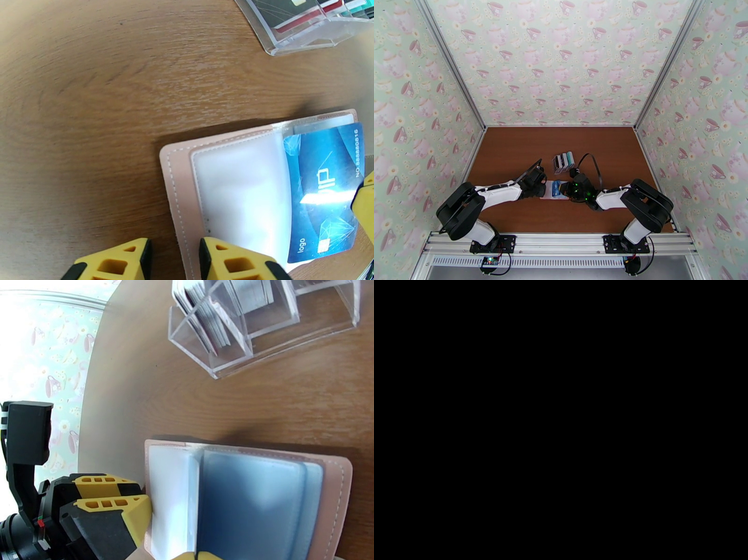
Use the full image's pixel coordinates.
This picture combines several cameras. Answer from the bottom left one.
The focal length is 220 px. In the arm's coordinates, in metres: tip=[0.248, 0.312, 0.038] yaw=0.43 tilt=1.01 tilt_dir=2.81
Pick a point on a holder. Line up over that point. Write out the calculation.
Holder: at (269, 322)
Spot straight below the gripper: (228, 548)
Offset right in the image: about 0.027 m
Offset up in the image: about 0.117 m
Image right, in the arm's axes = (cos(yaw), sin(yaw)) = (cos(0.43), sin(0.43)) = (0.909, 0.417)
Image up, in the arm's axes = (-sin(yaw), cos(yaw)) = (-0.417, 0.909)
Move = offset right * image right + offset up * image up = 0.027 * (0.909, 0.417) + 0.117 * (-0.417, 0.909) = (-0.024, 0.118) m
Goal = tip + move = (0.248, 0.312) + (-0.024, 0.118) = (0.224, 0.430) m
Distance to move = sqrt((-0.024)^2 + 0.118^2) = 0.120 m
Lined up to begin with (within 0.02 m)? 0.120 >= 0.02, so no
